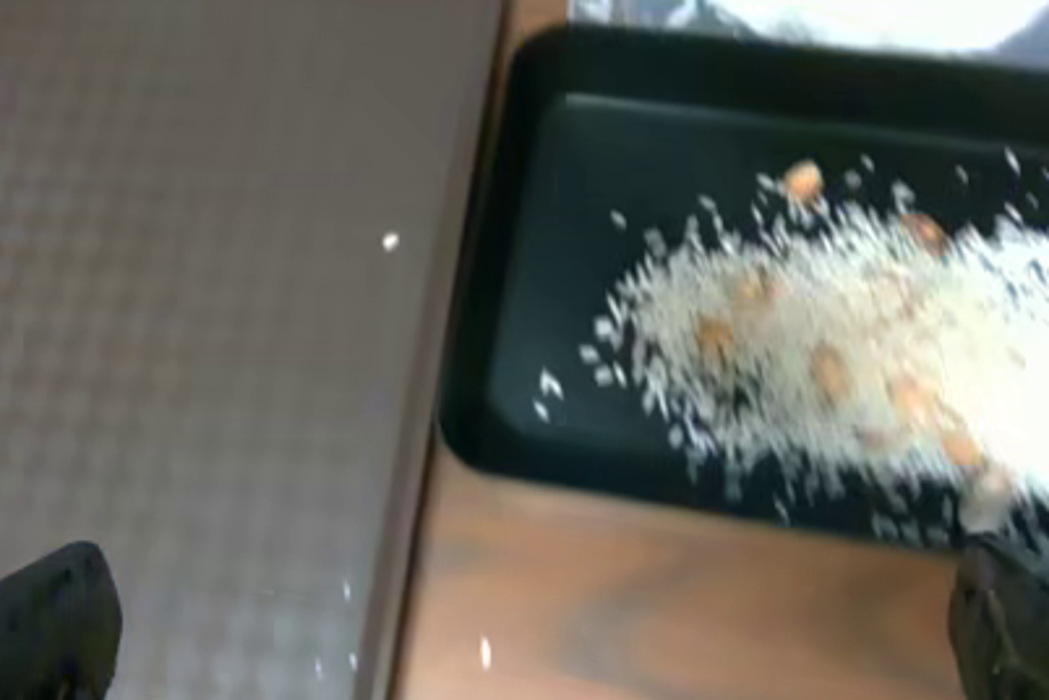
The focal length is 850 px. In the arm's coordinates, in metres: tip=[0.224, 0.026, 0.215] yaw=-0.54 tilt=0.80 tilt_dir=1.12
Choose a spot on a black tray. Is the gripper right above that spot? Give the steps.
Black tray: pixel (648, 121)
Spot straight below the gripper: (570, 627)
Gap right in the picture ≈ 0.037 m
Gap up in the picture ≈ 0.207 m
Picture right, in the arm's axes = (cos(yaw), sin(yaw)) = (cos(-0.54), sin(-0.54)) = (0.858, -0.514)
Picture up, in the arm's axes = (-sin(yaw), cos(yaw)) = (0.514, 0.858)
Move = gap right × picture right + gap up × picture up = 0.037 × (0.858, -0.514) + 0.207 × (0.514, 0.858) = (0.138, 0.159) m
Target = tip + move = (0.224, 0.026) + (0.138, 0.159) = (0.362, 0.185) m
Distance to move = √(0.138² + 0.159²) = 0.211 m
Lined up (within 0.02 m)? 0.211 ≥ 0.02, so no
